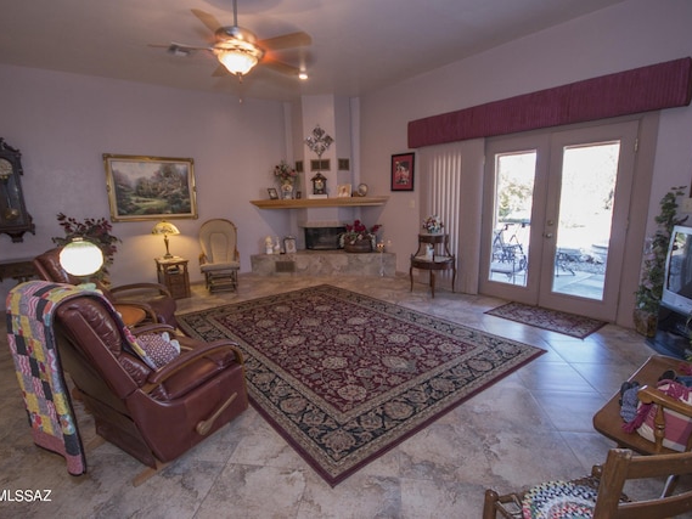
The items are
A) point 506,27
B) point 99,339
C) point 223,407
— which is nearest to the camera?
point 99,339

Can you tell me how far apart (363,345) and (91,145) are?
471 centimetres

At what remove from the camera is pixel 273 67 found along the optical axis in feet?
11.8

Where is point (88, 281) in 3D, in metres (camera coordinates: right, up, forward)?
(-2.57, -0.22, 3.35)

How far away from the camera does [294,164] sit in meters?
6.52

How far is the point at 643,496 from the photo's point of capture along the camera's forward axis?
1708 mm

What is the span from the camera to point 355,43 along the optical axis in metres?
3.91

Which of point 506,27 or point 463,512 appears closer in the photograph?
point 463,512

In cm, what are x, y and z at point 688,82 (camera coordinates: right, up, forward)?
(291, 151, 300)

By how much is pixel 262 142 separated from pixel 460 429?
5699mm

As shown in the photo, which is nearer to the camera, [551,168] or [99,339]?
[99,339]

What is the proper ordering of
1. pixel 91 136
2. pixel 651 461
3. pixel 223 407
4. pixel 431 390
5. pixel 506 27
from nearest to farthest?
pixel 651 461
pixel 223 407
pixel 431 390
pixel 506 27
pixel 91 136

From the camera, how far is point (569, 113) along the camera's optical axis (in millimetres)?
3710

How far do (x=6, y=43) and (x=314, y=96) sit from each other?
3.93 m

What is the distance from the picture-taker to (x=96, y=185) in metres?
4.88

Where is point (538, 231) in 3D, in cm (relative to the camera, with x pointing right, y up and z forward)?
(235, 34, 427)

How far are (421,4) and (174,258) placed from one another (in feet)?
14.9

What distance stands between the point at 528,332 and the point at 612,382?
968mm

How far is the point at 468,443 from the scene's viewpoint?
2.07 metres

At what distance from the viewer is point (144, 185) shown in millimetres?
5206

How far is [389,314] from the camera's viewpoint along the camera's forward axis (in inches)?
165

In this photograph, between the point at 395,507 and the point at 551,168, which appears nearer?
the point at 395,507

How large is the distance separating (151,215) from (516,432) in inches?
216
